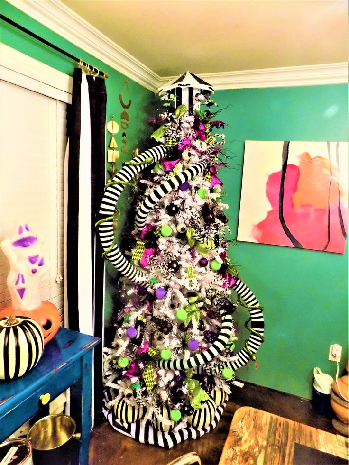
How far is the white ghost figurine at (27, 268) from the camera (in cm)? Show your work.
Edges: (19, 225), (33, 310)
Real span ≈ 35.6 cm
Span in pixels = sqrt((33 - 19)^2 + (310 - 225)^2) = 86 px
Focal length ≈ 300 px
Distance from the camera = focal length * real span / span in pixels = 300 * 35.6 / 86 = 124.2 cm
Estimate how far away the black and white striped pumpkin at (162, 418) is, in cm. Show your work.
Edges: (164, 404), (164, 432)
Real span ≈ 17.7 cm
Span in pixels = 432 - 404 = 28 px
Distance from the camera = focal length * real span / span in pixels = 300 * 17.7 / 28 = 189.6 cm
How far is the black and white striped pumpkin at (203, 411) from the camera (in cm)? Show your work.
Edges: (215, 402), (193, 427)
Real span ≈ 21.5 cm
Span in pixels = sqrt((215 - 193)^2 + (427 - 402)^2) = 33 px
Distance from the camera = focal length * real span / span in pixels = 300 * 21.5 / 33 = 195.5 cm
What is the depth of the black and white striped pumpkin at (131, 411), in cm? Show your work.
Edges: (113, 405), (141, 418)
Real span ≈ 19.7 cm
Span in pixels = sqrt((141 - 113)^2 + (418 - 405)^2) = 31 px
Distance from the camera = focal length * real span / span in pixels = 300 * 19.7 / 31 = 190.6 cm
